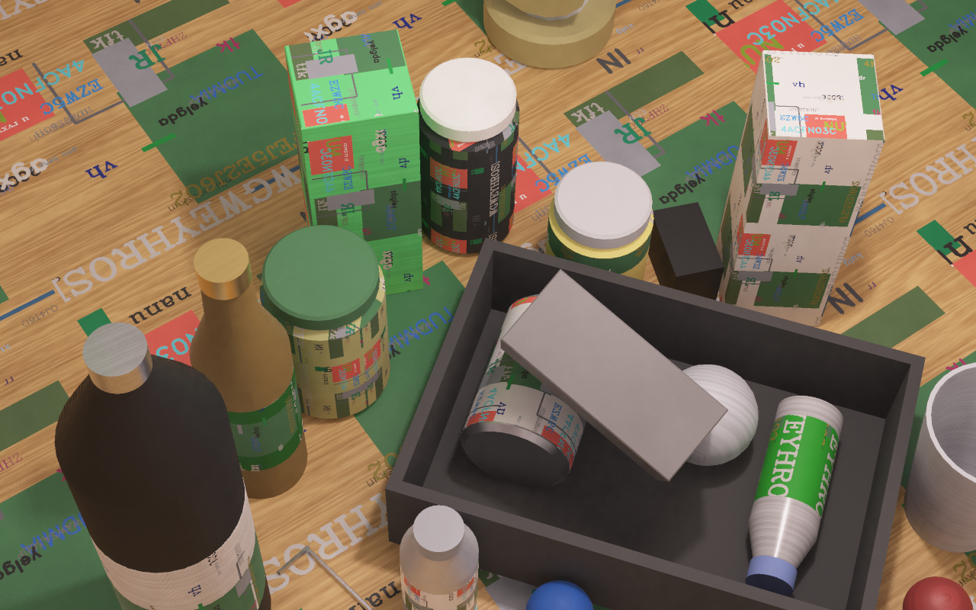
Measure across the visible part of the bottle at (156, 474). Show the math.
Physical span ≈ 8.5 cm
Endpoints: (72, 494), (237, 455)
Apparent span = √((237 - 72)² + (494 - 455)²) = 170 px
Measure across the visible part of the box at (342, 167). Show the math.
Physical span ≈ 7.6 cm
Endpoints: (301, 173), (419, 158)
Apparent span = √((419 - 301)² + (173 - 158)²) = 119 px
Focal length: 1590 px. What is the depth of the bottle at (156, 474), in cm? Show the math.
Depth = focal length × physical span / apparent span = 1590 × 8.5 / 170 = 79.5 cm
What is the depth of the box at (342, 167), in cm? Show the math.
Depth = focal length × physical span / apparent span = 1590 × 7.6 / 119 = 101.5 cm
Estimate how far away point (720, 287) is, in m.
1.141
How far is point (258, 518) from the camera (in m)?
1.041
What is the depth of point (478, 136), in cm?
105.0
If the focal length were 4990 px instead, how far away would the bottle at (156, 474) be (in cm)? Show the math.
Depth = focal length × physical span / apparent span = 4990 × 8.5 / 170 = 249.5 cm
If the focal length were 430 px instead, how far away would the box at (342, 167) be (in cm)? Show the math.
Depth = focal length × physical span / apparent span = 430 × 7.6 / 119 = 27.5 cm
